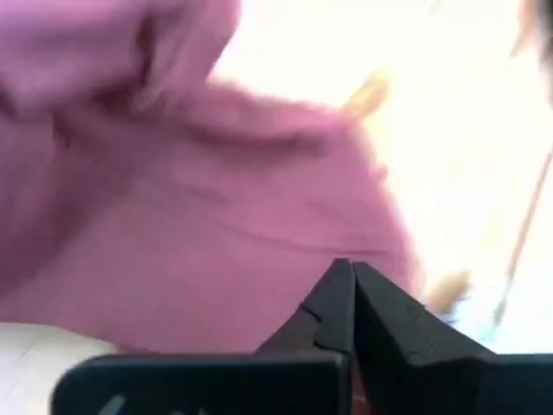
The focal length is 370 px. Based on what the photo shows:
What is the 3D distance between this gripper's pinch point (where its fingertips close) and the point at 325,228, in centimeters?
8.1

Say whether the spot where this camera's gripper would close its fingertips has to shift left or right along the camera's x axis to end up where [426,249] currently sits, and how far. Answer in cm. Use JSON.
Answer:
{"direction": "right", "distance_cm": 8.0}

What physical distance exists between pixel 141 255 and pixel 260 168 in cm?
6.1

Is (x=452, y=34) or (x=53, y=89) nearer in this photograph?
(x=53, y=89)

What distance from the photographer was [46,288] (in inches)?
4.76

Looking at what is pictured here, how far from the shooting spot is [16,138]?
0.382 feet

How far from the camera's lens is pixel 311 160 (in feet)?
0.60

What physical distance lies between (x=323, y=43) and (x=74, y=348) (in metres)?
0.17

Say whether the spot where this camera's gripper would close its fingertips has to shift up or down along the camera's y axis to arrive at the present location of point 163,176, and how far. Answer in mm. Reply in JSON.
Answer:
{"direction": "up", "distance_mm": 31}

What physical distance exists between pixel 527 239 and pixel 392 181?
0.699ft

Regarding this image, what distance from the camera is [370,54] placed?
21.2cm

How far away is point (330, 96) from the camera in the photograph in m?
0.19

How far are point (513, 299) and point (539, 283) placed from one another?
0.085ft

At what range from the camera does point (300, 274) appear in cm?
17.6

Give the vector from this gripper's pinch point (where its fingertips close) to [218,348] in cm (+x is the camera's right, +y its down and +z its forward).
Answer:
(-4.5, 3.6, 4.3)

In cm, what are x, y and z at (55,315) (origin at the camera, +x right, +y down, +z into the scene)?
(-6.7, 3.3, 12.1)

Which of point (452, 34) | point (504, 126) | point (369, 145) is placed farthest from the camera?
point (504, 126)

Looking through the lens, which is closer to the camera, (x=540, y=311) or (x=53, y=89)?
(x=53, y=89)

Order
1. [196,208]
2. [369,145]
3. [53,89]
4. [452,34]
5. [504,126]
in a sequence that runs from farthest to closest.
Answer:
1. [504,126]
2. [452,34]
3. [369,145]
4. [196,208]
5. [53,89]

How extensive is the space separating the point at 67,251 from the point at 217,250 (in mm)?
51

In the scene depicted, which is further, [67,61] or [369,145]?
[369,145]

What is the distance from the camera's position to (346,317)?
0.07m

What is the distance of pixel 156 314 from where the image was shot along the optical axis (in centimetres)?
13.7

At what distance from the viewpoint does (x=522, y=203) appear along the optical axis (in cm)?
33.9

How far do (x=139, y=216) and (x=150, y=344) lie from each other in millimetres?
45

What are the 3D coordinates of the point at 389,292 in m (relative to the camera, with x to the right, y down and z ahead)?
(0.025, 0.019, 0.081)

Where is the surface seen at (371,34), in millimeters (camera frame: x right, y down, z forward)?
(56, -101, 213)
